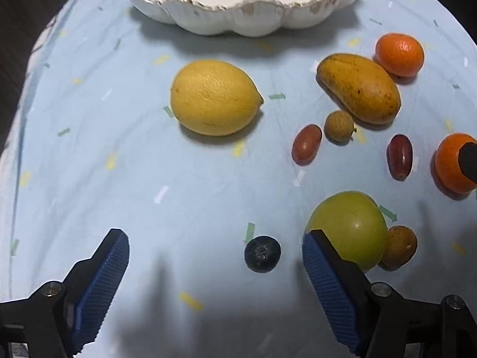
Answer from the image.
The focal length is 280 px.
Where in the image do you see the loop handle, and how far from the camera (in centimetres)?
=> no loop handle in view
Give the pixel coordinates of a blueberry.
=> (263, 254)
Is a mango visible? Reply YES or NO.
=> YES
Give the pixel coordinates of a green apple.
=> (349, 228)
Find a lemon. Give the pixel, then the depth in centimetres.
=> (214, 98), 17.4 centimeters
